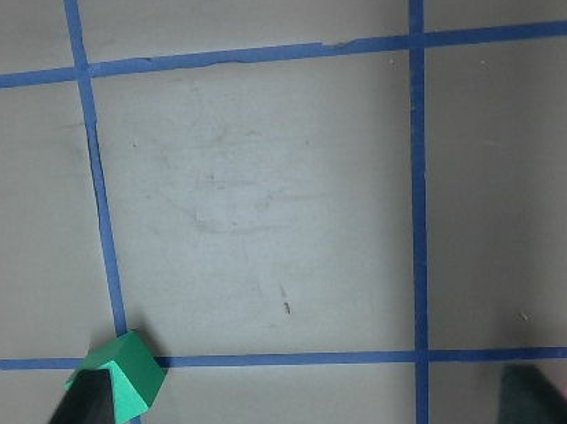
(1) Would you say the spot at 254,114 lies more than 22cm from where the camera is?
A: No
B: Yes
Solution: B
(2) How far apart, point to point, are the spot at 357,271 and the spot at 76,22?
A: 27.6cm
B: 100.3cm
C: 191.3cm
D: 52.6cm
Solution: A
(3) How far away from the viewer does the spot at 548,283 sit?
A: 87.2cm
B: 158.0cm
C: 48.1cm
Solution: C
(4) Find the distance between the spot at 548,283 and the spot at 431,404.
A: 18.7cm
B: 13.2cm
Solution: B
(5) Which of the two, the spot at 450,84 or the spot at 431,404, is further from the camera?
A: the spot at 450,84
B: the spot at 431,404
Solution: B
(6) At what distance from the camera does the spot at 76,22 appear?
A: 94.2cm
B: 399.2cm
C: 45.8cm
D: 193.9cm
Solution: C
